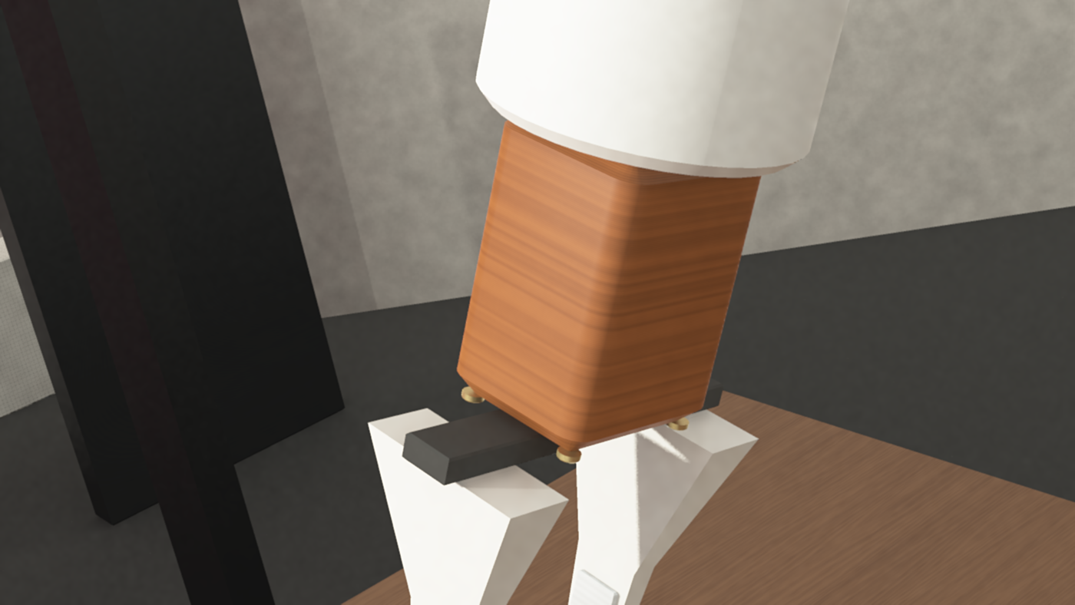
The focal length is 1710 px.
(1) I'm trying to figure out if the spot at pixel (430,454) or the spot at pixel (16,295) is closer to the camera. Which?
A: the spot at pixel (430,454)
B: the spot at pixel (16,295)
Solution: A
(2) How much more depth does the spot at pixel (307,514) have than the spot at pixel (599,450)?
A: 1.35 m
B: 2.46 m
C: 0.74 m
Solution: B
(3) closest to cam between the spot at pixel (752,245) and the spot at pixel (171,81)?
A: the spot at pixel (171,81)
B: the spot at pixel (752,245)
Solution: A
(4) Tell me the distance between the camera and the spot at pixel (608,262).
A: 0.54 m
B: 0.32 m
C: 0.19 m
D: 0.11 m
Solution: B
